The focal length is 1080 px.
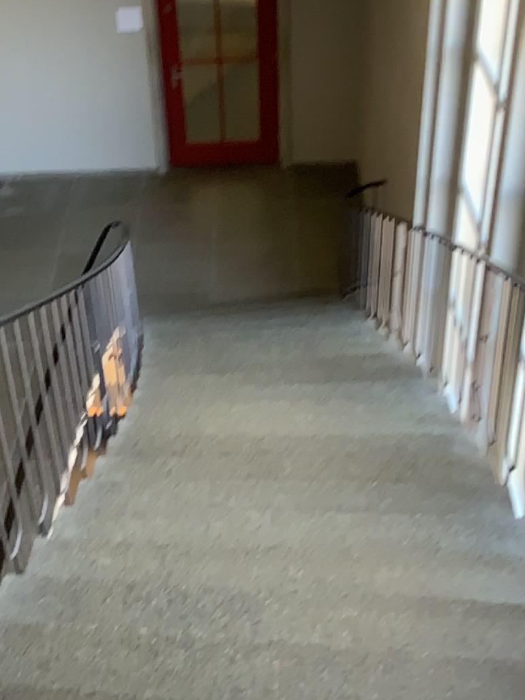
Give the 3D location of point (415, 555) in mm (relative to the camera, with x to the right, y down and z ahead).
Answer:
(474, 636, 3440)

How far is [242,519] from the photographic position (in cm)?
373

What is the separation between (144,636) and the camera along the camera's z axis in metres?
2.84

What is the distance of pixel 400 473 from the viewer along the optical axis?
4.19 m

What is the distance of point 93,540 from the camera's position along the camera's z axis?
3.56 m

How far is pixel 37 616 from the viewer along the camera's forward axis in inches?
117

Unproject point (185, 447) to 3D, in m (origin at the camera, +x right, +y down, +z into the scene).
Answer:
(-0.31, 0.40, 4.43)

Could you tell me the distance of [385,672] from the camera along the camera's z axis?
2670 mm

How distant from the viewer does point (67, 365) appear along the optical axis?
13.1 feet

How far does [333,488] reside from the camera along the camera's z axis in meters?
4.02

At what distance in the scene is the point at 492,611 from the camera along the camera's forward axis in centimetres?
306
